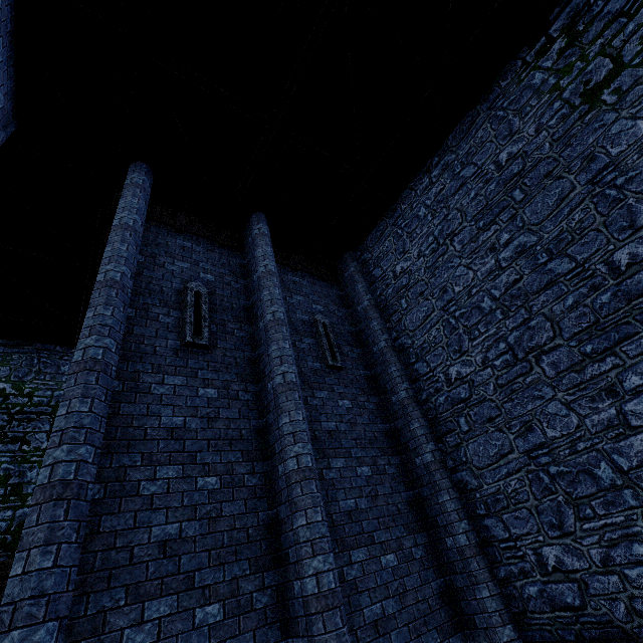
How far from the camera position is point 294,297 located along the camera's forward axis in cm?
895

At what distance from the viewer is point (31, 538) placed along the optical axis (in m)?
3.01

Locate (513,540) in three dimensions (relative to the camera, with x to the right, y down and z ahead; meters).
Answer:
(3.35, 3.81, 5.61)

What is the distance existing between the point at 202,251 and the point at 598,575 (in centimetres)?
944

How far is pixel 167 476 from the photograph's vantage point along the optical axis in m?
4.59

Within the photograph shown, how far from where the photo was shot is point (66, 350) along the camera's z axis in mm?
11664

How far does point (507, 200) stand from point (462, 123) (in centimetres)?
296

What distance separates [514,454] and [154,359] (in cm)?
667

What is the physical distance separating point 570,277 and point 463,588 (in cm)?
589

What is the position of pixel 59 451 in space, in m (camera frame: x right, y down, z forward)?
(-2.83, 1.41, 3.48)

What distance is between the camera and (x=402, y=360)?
8.44 meters

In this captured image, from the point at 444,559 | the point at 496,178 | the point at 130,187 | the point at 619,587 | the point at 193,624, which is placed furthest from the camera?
the point at 496,178

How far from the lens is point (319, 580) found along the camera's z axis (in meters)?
4.13

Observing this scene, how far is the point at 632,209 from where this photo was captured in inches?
205

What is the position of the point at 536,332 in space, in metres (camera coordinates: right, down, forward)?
(4.00, 0.20, 5.99)

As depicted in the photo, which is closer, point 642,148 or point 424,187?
point 642,148

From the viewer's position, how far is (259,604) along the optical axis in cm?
428

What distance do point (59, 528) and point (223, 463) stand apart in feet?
7.44

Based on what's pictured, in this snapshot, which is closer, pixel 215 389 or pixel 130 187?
pixel 215 389

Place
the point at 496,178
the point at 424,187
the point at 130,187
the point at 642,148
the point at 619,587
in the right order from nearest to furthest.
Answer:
the point at 619,587
the point at 642,148
the point at 130,187
the point at 496,178
the point at 424,187

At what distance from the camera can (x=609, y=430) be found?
4.89m

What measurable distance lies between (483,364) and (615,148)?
439 cm
